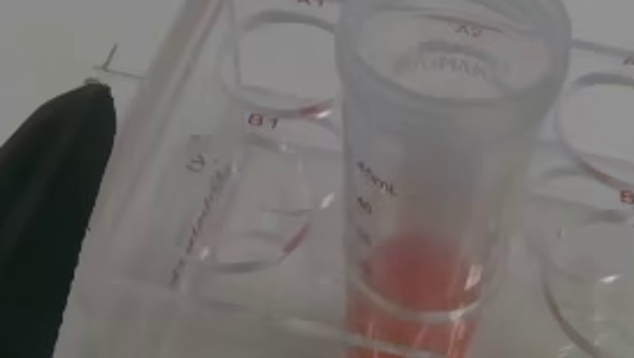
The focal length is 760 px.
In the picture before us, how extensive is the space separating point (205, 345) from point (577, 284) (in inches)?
3.99

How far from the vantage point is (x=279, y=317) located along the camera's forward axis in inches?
7.96

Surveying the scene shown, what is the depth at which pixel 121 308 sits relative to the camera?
20.7 centimetres

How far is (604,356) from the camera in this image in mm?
193

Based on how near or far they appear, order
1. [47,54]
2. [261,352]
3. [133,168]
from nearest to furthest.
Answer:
[261,352] → [133,168] → [47,54]

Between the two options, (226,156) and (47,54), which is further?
(47,54)

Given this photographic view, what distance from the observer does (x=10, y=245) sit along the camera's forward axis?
0.287ft

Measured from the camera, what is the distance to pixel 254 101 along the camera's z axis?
0.821 ft

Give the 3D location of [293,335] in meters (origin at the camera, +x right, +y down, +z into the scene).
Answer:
(-0.006, 0.041, 0.200)

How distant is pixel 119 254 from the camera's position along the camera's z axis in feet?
0.71

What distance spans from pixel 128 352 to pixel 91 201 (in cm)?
10.0

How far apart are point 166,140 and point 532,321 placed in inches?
4.85

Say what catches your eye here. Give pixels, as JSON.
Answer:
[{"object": "clear tube rack", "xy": [200, 335]}]

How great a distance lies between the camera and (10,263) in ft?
0.28

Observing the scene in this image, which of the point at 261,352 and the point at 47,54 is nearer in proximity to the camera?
the point at 261,352

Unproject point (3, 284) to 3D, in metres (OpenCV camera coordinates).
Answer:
(-0.035, 0.012, 0.085)

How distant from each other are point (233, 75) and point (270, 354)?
10.2cm

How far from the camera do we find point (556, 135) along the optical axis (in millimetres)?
242
